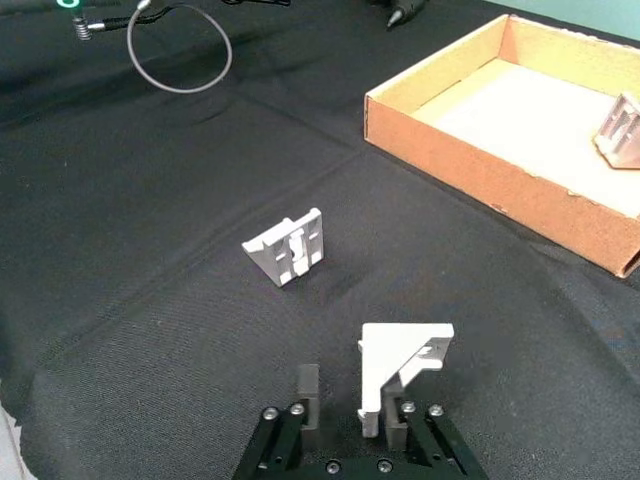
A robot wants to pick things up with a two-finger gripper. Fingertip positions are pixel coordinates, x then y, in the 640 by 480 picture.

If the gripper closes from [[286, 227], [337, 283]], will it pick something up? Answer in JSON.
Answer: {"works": true}

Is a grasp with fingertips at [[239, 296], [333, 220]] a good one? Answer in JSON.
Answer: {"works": true}

